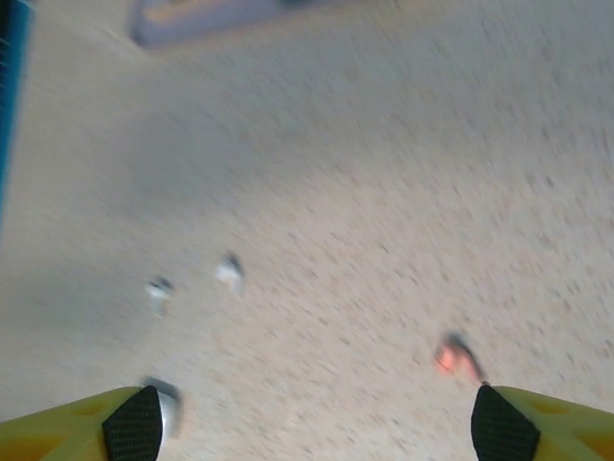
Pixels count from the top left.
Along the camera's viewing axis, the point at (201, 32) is 45.8cm out.
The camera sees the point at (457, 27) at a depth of 31.5cm.
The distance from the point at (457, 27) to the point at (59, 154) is 51.0cm.
